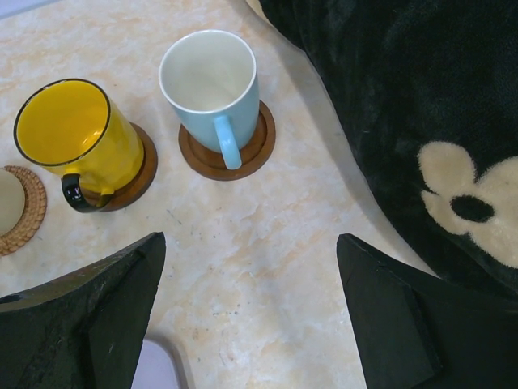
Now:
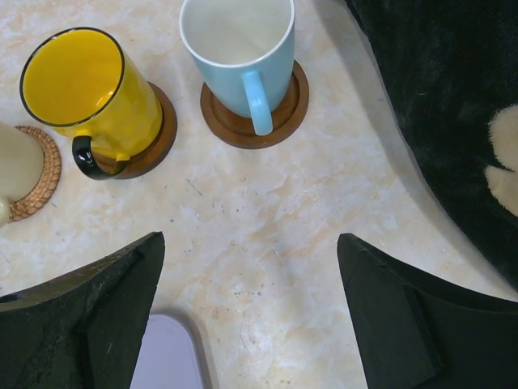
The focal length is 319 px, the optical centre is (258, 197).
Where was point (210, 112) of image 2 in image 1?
[187, 148]
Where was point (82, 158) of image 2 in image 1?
[70, 193]
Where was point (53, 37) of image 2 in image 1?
[45, 87]
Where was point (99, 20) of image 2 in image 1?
[85, 68]
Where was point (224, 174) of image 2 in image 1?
[201, 204]
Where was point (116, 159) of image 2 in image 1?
[101, 193]
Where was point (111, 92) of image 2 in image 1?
[97, 134]
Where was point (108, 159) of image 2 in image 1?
[94, 193]
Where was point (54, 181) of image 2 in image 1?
[39, 219]
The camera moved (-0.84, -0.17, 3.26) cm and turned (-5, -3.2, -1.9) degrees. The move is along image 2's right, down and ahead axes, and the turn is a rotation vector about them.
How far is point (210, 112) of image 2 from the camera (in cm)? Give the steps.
In image 1: (187, 148)
Lens distortion: small
Without the rotation = (187, 148) rotated by (5, 3.2, 1.9) degrees = (207, 118)
Disparity in y = 118 − 112 = 6 px, too small to triangulate
Estimated depth ≈ 31.7 cm
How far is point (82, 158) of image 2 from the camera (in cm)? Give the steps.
In image 1: (70, 193)
Lens distortion: small
Without the rotation = (70, 193) rotated by (5, 3.2, 1.9) degrees = (93, 160)
Disparity in x = 93 − 82 = 11 px
Pixels from centre = 93 − 258 = -165 px
Depth = (focal length × move right − pixels from centre × move ahead) ÷ disparity = (319 × (-0.84) − (-165) × 3.26) ÷ 11 = (-267.96 − (-537.9)) ÷ 11 = 269.94 ÷ 11 = 24.5 cm
